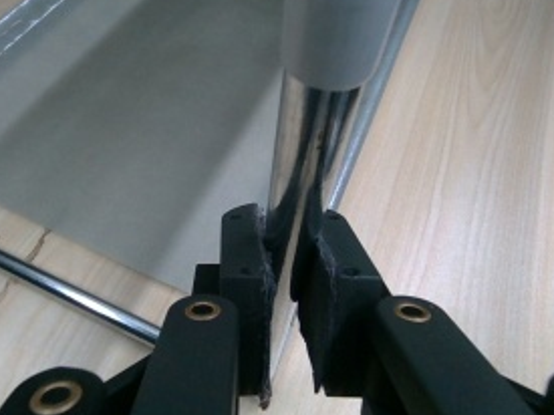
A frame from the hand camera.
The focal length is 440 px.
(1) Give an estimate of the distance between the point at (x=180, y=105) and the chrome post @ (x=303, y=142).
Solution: 8.7 inches
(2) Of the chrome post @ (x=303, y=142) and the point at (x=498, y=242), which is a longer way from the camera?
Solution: the point at (x=498, y=242)
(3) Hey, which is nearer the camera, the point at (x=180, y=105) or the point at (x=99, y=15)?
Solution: the point at (x=180, y=105)
